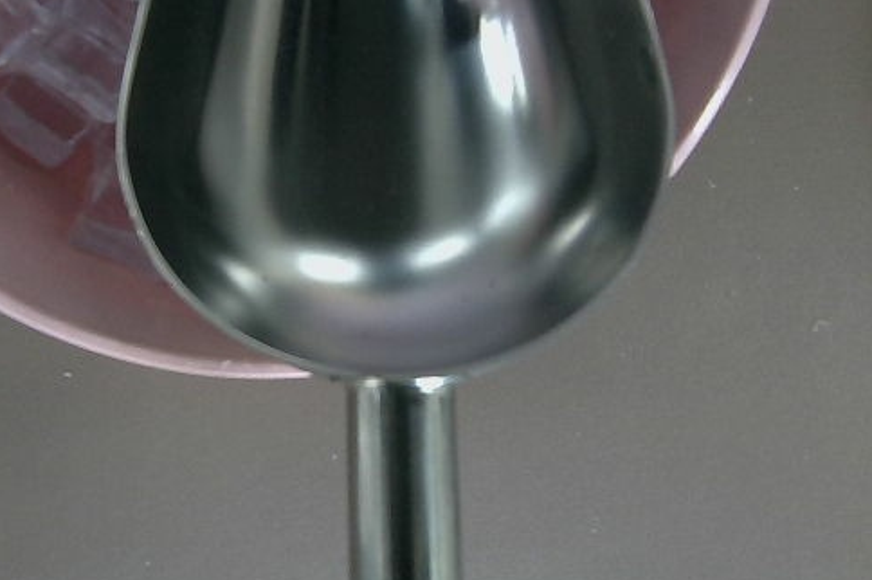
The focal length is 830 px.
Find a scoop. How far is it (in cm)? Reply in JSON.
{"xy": [390, 168], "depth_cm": 13.5}
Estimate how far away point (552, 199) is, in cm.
13.5
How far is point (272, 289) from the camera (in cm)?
13.1
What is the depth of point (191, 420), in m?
0.250
